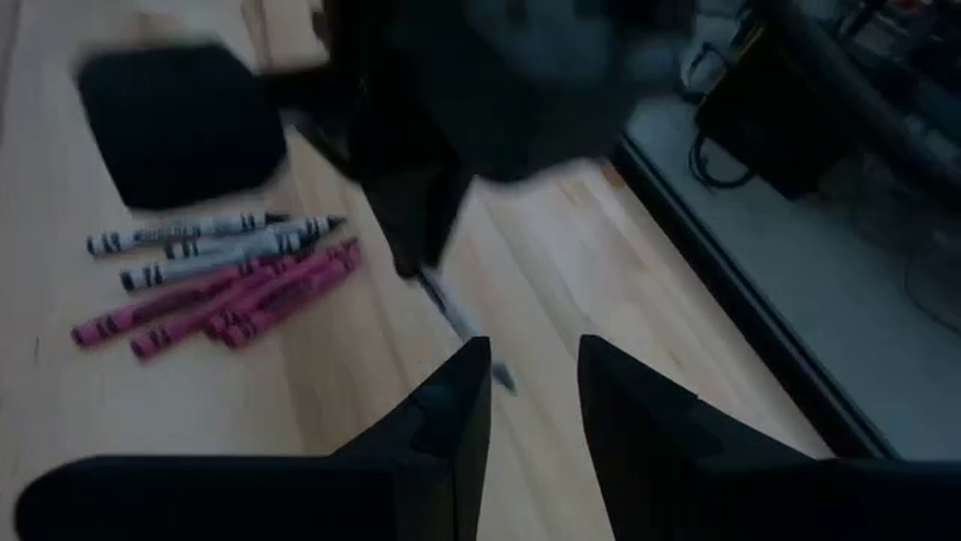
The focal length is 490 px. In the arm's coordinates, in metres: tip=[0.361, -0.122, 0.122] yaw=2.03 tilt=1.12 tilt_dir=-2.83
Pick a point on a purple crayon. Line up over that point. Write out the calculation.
Purple crayon: at (245, 305)
Going straight down, the gripper lands at: (425, 520)
Error right in the picture ≈ -0.096 m
Error up in the picture ≈ 0.084 m
Picture right, in the arm's axes = (cos(yaw), sin(yaw)) = (cos(2.03), sin(2.03)) = (-0.443, 0.896)
Picture up, in the arm's axes = (-sin(yaw), cos(yaw)) = (-0.896, -0.443)
Move = error right × picture right + error up × picture up = -0.096 × (-0.443, 0.896) + 0.084 × (-0.896, -0.443) = (-0.033, -0.123) m
Goal = tip + move = (0.361, -0.122) + (-0.033, -0.123) = (0.328, -0.245) m
Length of the move = √((-0.033)² + (-0.123)²) = 0.127 m
Lined up already (within 0.02 m)? 0.127 ≥ 0.02, so no
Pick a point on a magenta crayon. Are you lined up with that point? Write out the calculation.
Magenta crayon: at (158, 338)
Going straight down, the gripper lands at: (425, 520)
Error right in the picture ≈ -0.124 m
Error up in the picture ≈ 0.060 m
Picture right, in the arm's axes = (cos(yaw), sin(yaw)) = (cos(2.03), sin(2.03)) = (-0.443, 0.896)
Picture up, in the arm's axes = (-sin(yaw), cos(yaw)) = (-0.896, -0.443)
Move = error right × picture right + error up × picture up = -0.124 × (-0.443, 0.896) + 0.060 × (-0.896, -0.443) = (0.001, -0.138) m
Goal = tip + move = (0.361, -0.122) + (0.001, -0.138) = (0.362, -0.260) m
Length of the move = √(0.001² + (-0.138)²) = 0.138 m
Lined up (within 0.02 m)? 0.138 ≥ 0.02, so no
